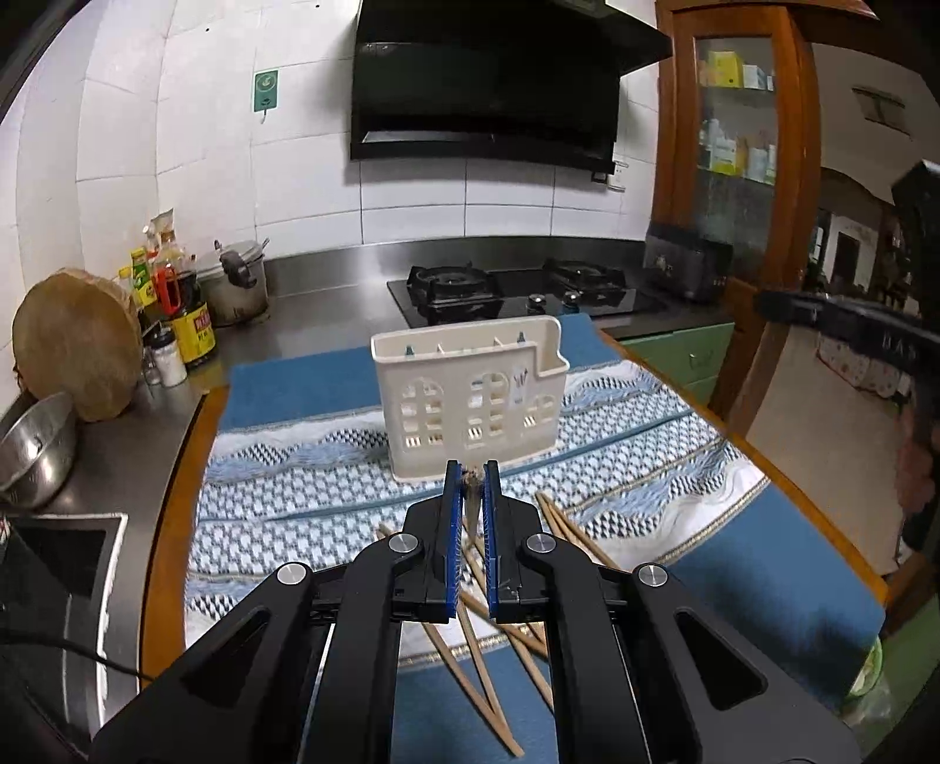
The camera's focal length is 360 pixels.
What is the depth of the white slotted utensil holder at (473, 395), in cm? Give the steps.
Physical size ≈ 18.7 cm
Edge pixels: (383, 410), (567, 377)
Size in pixels = √((567 − 383)² + (410 − 377)²) = 187 px
Distance = focal length × physical size / size in pixels = 360 × 18.7 / 187 = 36.0 cm
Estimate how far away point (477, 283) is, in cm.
89.3
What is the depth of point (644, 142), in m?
1.127
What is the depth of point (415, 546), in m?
0.079
